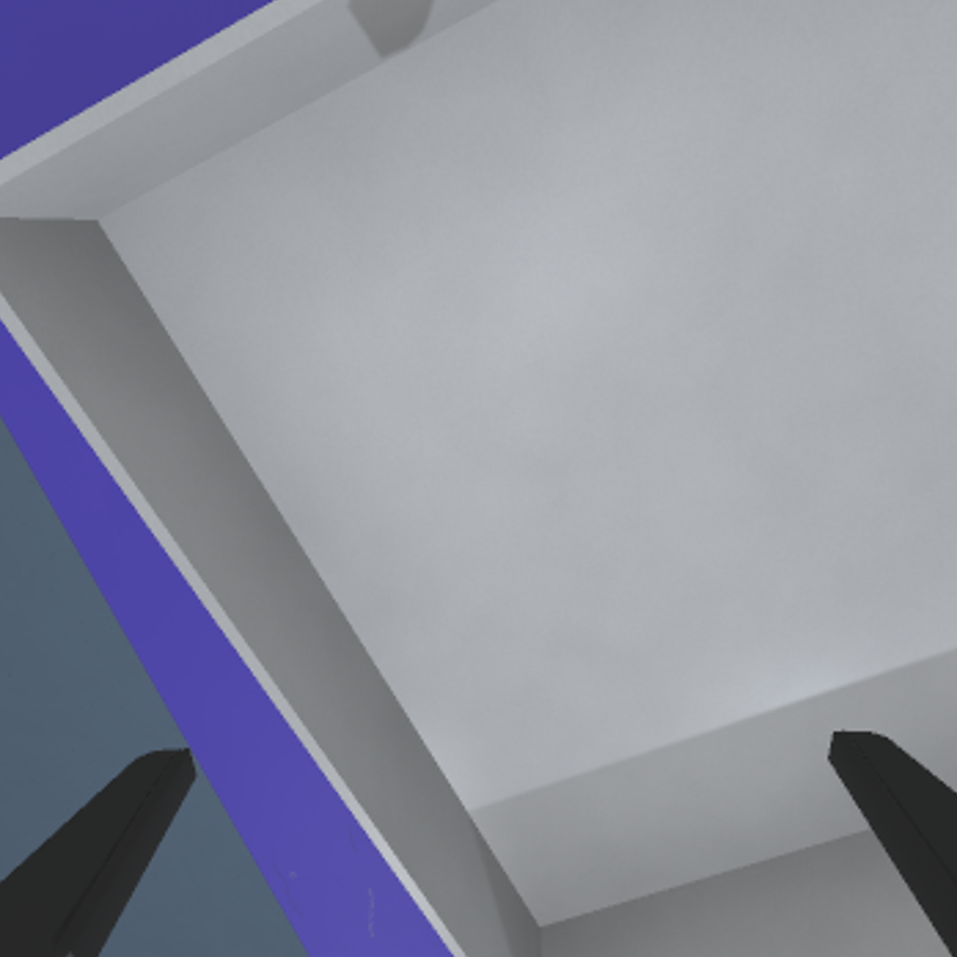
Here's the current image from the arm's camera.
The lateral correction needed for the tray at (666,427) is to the right.
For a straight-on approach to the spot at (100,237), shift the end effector 3.1 in left and 2.5 in up.
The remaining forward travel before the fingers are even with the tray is 2.7 in.
